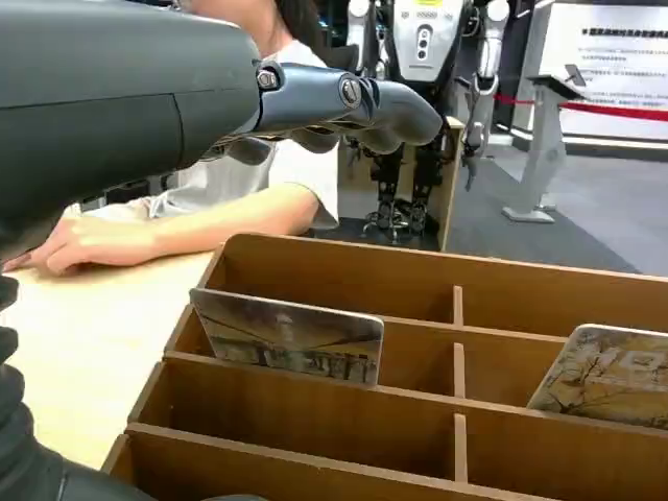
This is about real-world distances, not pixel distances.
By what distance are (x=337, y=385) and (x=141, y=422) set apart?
57 mm

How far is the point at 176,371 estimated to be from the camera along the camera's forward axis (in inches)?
5.43

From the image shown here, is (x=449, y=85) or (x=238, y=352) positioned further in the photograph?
(x=449, y=85)

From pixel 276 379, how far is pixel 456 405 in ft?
0.170

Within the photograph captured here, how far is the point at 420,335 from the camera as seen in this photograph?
0.143 meters

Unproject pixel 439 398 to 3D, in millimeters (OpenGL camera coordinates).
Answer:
(30, -41, -126)

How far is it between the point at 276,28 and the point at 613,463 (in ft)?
2.657

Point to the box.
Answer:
(459, 419)

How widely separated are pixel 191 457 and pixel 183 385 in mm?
26

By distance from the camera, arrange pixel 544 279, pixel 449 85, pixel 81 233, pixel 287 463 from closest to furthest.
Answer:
pixel 287 463 < pixel 544 279 < pixel 81 233 < pixel 449 85

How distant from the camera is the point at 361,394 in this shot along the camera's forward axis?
128mm

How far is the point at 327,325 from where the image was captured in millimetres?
112

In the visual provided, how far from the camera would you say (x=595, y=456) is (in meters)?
0.124

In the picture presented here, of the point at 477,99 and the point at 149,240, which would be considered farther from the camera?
the point at 477,99

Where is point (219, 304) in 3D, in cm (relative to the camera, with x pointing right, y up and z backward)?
(-3.0, -1.4, -11.5)

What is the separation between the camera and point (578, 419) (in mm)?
121

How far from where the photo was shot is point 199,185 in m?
0.813

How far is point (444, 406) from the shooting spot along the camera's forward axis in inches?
4.91
